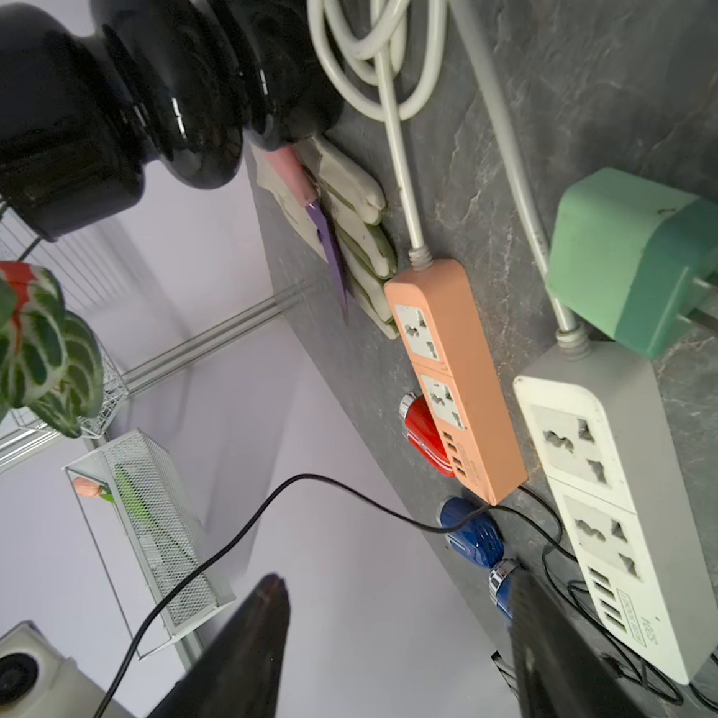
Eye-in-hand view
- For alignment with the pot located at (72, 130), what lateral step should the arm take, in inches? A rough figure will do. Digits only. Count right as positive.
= -6
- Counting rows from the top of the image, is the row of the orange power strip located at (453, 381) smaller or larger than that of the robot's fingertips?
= smaller
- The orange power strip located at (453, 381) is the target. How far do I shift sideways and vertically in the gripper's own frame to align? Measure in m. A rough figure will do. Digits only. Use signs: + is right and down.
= (0.03, 0.03)
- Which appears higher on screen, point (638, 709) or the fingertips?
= the fingertips
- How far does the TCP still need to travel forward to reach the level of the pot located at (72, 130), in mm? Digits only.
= 150
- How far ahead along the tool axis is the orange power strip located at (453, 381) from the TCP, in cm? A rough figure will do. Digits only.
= 16
